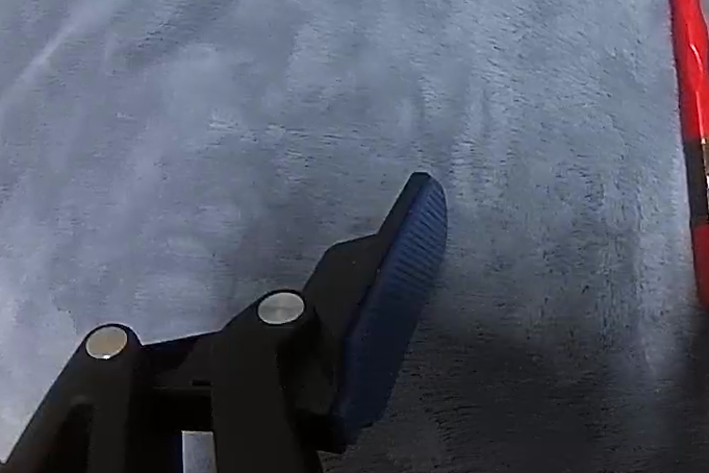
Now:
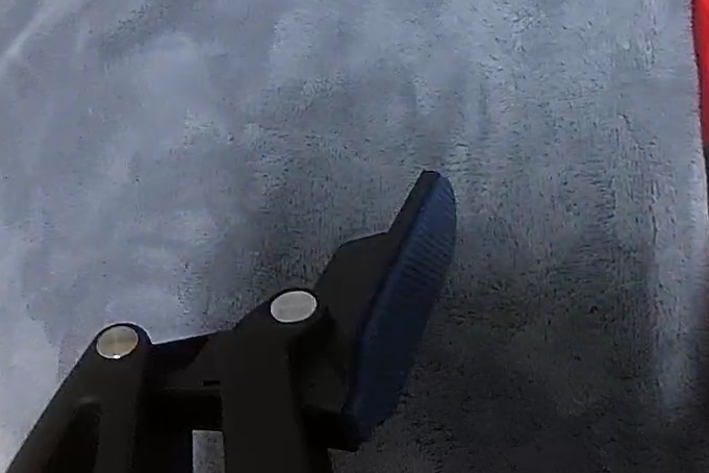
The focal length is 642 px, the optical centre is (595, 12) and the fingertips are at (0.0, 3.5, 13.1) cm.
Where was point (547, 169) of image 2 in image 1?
[544, 162]
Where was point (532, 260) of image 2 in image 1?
[531, 244]
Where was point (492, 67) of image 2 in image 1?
[493, 72]
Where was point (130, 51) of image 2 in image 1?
[157, 60]
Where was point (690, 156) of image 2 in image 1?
[672, 151]
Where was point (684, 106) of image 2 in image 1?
[666, 107]
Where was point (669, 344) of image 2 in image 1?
[654, 320]
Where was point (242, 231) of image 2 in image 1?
[266, 223]
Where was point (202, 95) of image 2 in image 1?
[227, 99]
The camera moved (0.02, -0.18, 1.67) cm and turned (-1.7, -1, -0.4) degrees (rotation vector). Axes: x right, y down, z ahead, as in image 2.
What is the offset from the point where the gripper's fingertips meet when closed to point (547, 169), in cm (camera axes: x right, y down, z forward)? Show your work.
Same point in image 1: (544, 162)
Lens distortion: small
Corrected for the turn = (544, 162) rotated by (1.7, 1, 0.4) degrees = (555, 142)
Disparity in y = 142 - 169 = -27 px
Pixels from centre = 142 - 12 = 130 px
Depth = (focal length * move down - pixels from centre * move ahead) / disparity = (642 * (-0.18) - 130 * 1.67) / (-27) = (-115.56 - 217.1) / (-27) = -332.66 / (-27) = 12.3 cm
Right of the camera = (x - centre x) * depth / focal length = (547 - 595) * 12.3 / 642 = -0.9 cm
Down from the camera = (y - centre y) * depth / focal length = (169 - 12) * 12.3 / 642 = 3.0 cm
Offset = (right, down, depth) - fingertips = (-0.9, 3.0, 12.3) - (0.0, 3.5, 13.1) = (-0.9, -0.5, -0.8) cm
Between the fingers? yes
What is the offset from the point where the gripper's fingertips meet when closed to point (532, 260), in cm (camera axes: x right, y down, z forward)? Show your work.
Same point in image 1: (531, 244)
Lens distortion: noticeable, but triangulation still works here
Corrected for the turn = (531, 244) rotated by (1.7, 1, 0.4) degrees = (541, 222)
Disparity in y = 222 - 260 = -38 px
Pixels from centre = 222 - 12 = 210 px
Depth = (focal length * move down - pixels from centre * move ahead) / disparity = (642 * (-0.18) - 210 * 1.67) / (-38) = (-115.56 - 350.7) / (-38) = -466.26 / (-38) = 12.3 cm
Right of the camera ~ -1.3 cm
Down from the camera ~ 5.0 cm
Offset = (right, down, depth) - fingertips = (-1.3, 5.0, 12.3) - (0.0, 3.5, 13.1) = (-1.3, 1.5, -0.8) cm
Between the fingers? maybe
